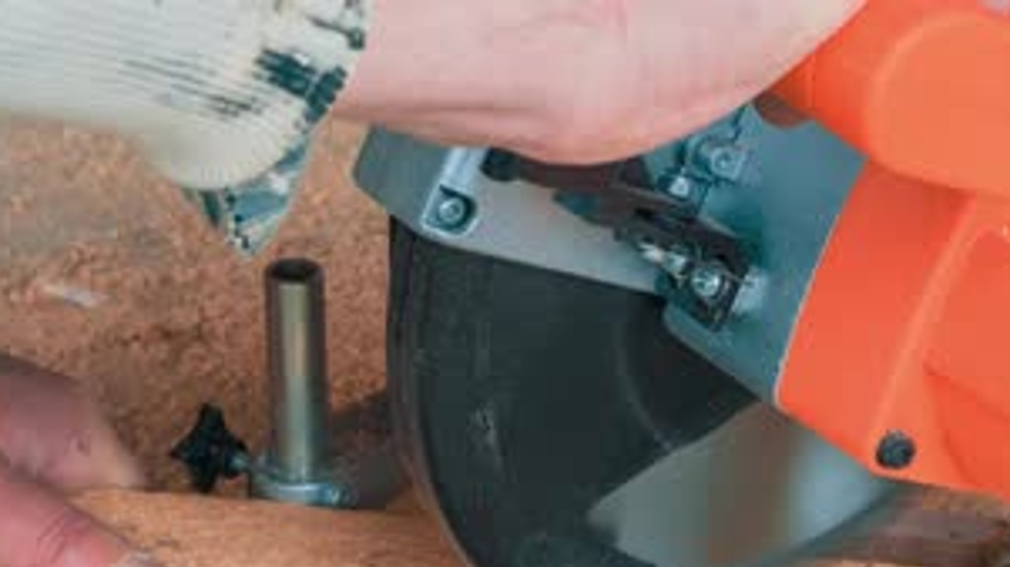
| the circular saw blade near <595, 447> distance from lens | 5.3 feet |
